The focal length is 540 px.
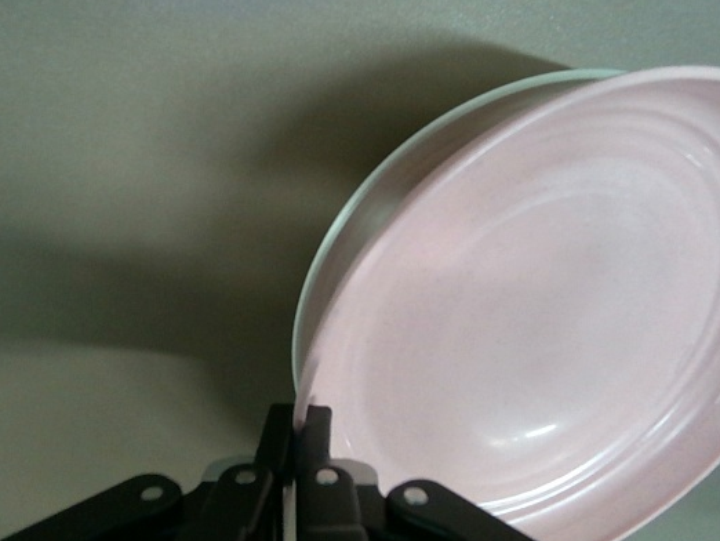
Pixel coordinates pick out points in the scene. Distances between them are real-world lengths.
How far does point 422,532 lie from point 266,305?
0.114m

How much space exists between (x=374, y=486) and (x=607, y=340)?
12.5 centimetres

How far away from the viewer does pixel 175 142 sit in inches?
6.56

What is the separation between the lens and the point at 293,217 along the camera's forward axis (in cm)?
18.8

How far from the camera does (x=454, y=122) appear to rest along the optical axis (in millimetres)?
174

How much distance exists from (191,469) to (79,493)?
4.6cm

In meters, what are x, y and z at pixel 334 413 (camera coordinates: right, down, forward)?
(-0.008, 0.046, 0.175)

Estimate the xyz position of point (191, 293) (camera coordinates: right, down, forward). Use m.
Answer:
(-0.061, 0.008, 0.191)

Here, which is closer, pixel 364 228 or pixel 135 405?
pixel 364 228

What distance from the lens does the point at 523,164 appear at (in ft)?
0.523

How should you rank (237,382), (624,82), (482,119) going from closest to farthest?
1. (624,82)
2. (482,119)
3. (237,382)

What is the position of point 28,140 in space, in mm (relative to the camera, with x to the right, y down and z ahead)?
(-100, -39, 155)

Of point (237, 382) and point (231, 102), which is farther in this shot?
point (237, 382)

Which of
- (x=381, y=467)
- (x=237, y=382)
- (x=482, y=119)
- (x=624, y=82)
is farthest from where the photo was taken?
(x=237, y=382)

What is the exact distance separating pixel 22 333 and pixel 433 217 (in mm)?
147

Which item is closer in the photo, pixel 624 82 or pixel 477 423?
pixel 624 82

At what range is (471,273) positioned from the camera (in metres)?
0.179

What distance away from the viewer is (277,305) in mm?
202

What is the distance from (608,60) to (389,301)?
119 millimetres

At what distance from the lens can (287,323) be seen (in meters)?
0.207

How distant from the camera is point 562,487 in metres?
0.224

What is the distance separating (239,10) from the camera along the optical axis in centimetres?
15.4

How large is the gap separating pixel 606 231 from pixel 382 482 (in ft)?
0.382
